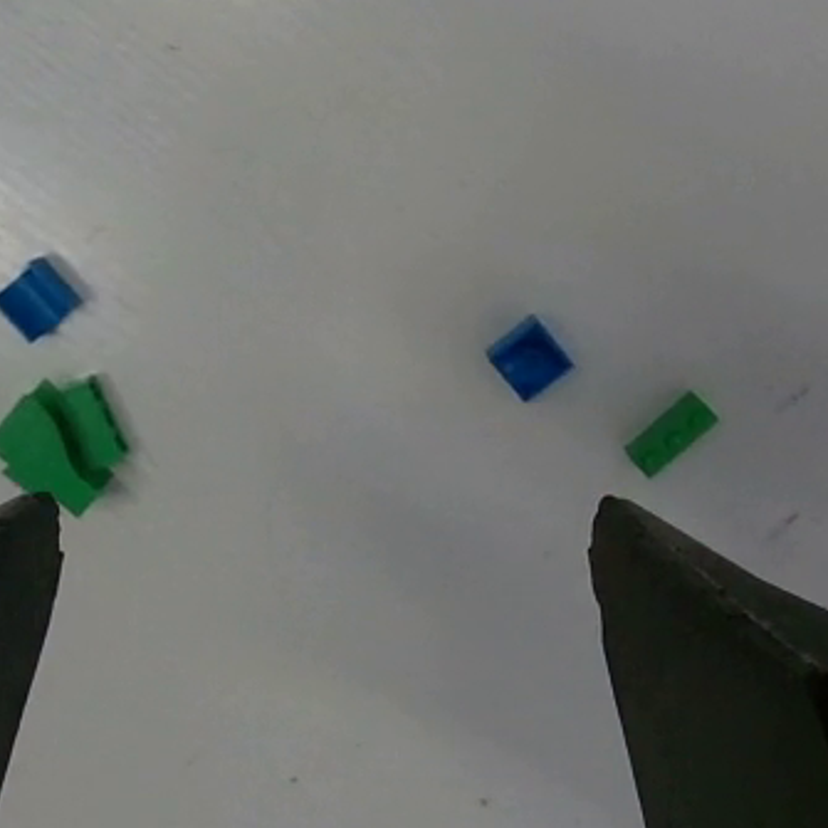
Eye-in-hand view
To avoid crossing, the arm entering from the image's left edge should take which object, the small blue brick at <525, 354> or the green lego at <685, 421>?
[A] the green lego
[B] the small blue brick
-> B
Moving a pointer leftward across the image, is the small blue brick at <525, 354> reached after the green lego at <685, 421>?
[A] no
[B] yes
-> B
